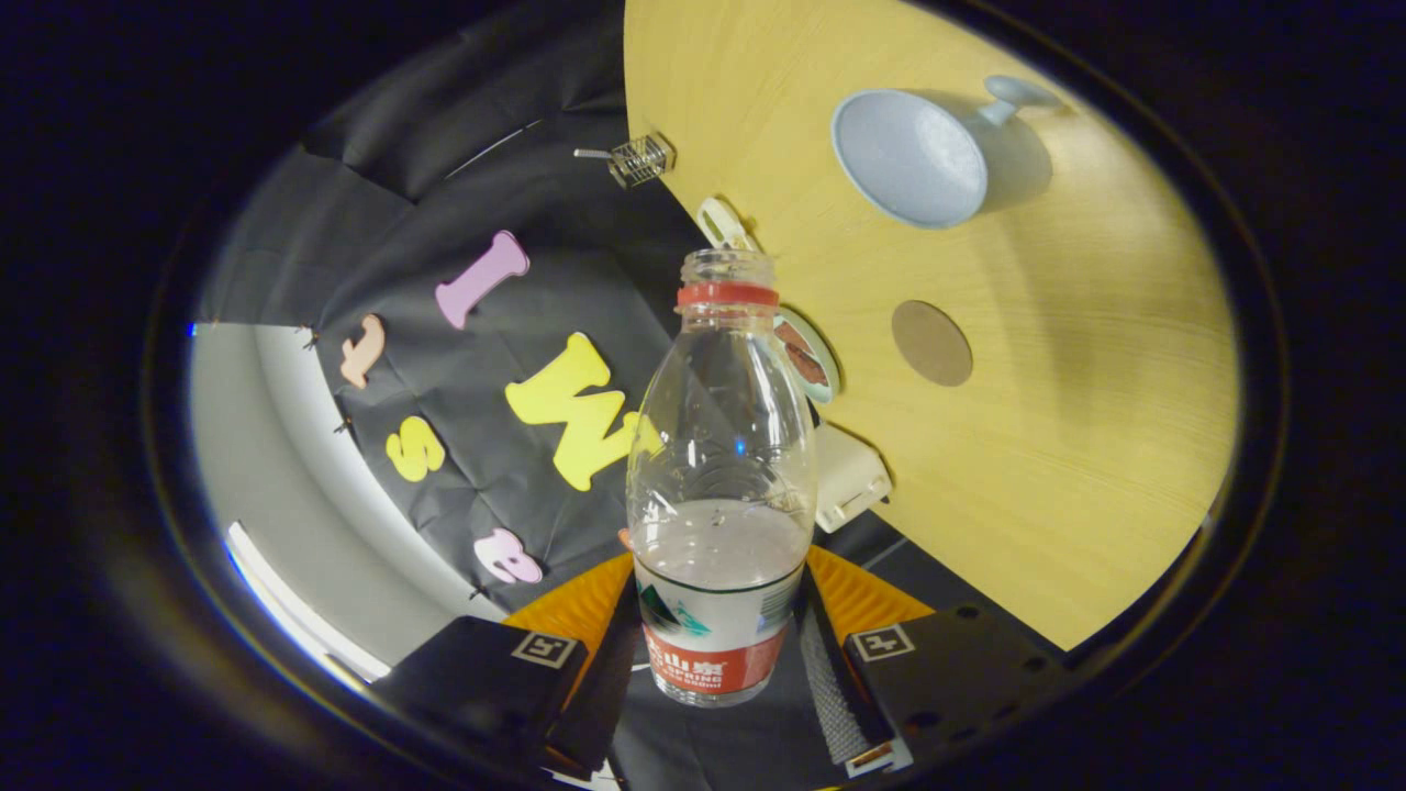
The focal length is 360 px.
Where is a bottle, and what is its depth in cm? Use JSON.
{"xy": [720, 479], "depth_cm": 9.1}
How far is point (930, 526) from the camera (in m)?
0.58
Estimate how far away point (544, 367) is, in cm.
79.9
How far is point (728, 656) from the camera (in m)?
0.10
